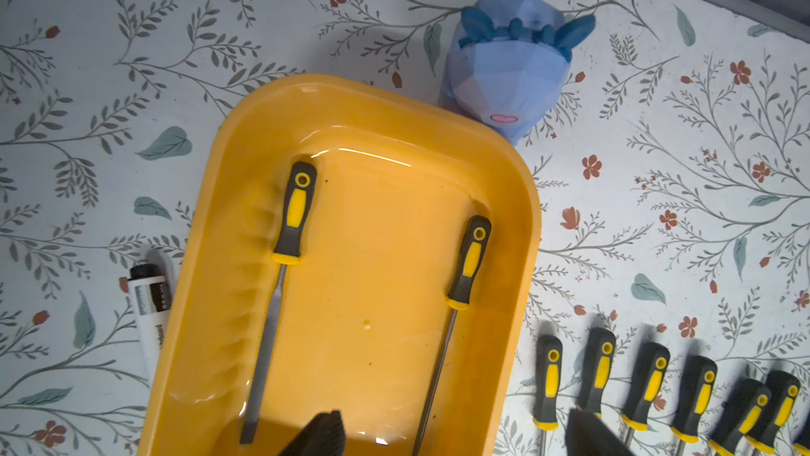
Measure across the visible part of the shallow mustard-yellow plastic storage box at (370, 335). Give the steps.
Real span ≈ 16.3 cm
Opposite edges: (177, 291), (510, 367)
Apparent span = √((510 - 177)² + (367 - 291)²) = 342 px
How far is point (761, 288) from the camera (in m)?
0.256
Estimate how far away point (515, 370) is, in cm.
23.2
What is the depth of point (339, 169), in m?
0.213
